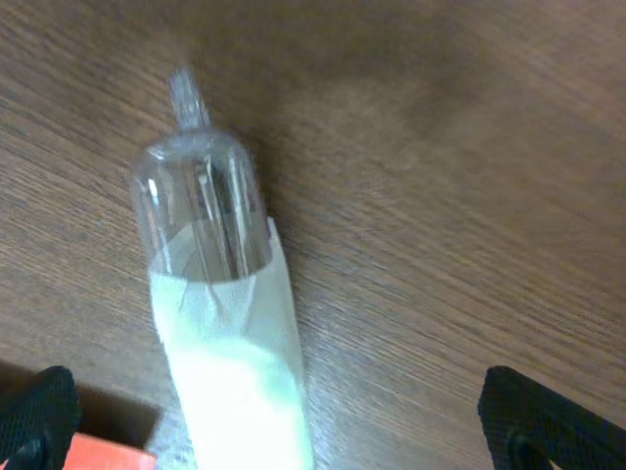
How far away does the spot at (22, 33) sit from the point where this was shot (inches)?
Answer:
Depth: 5.0 in.
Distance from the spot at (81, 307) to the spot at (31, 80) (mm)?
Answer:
Best guess: 79 mm.
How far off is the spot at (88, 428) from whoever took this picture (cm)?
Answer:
About 15.5 cm.
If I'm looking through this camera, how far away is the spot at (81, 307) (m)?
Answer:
0.146 m from the camera.
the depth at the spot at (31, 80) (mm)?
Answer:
About 130 mm from the camera.
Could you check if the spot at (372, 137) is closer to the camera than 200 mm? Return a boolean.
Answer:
True
